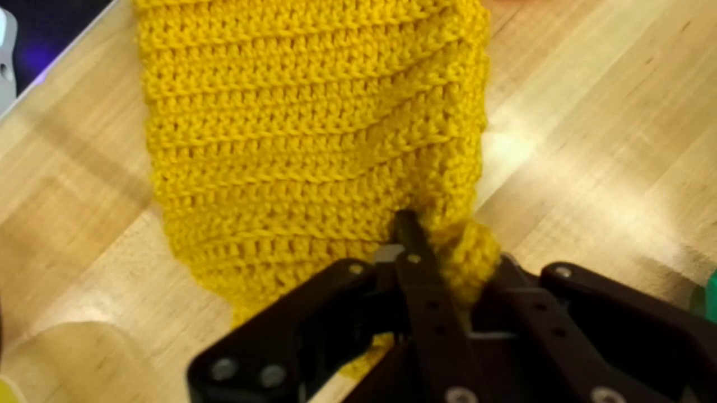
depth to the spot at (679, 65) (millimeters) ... 201
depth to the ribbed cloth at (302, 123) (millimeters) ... 189
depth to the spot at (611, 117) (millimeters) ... 202
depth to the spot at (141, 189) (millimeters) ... 215
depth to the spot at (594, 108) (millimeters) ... 203
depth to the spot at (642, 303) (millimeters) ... 106
